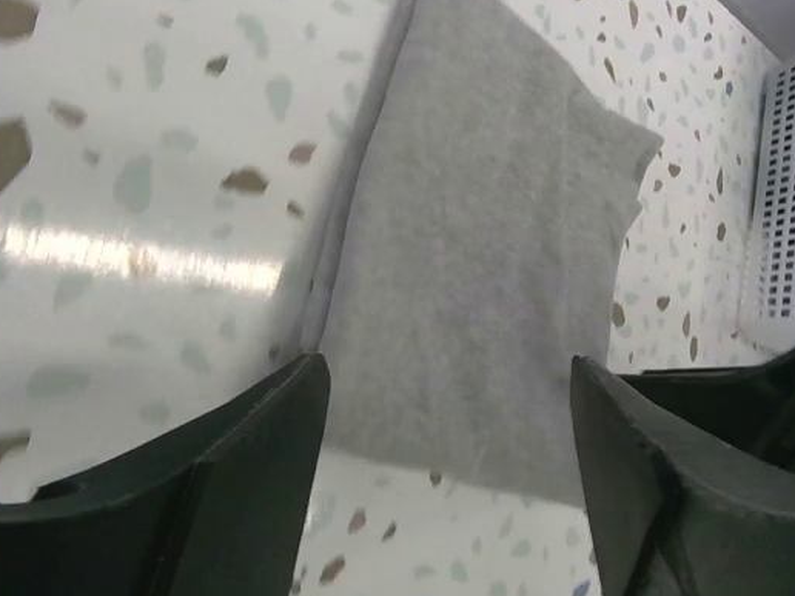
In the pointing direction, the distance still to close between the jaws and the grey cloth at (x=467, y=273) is 135 millimetres.
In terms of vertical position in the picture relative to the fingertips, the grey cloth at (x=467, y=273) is further up.
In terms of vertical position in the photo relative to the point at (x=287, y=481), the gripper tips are further up.
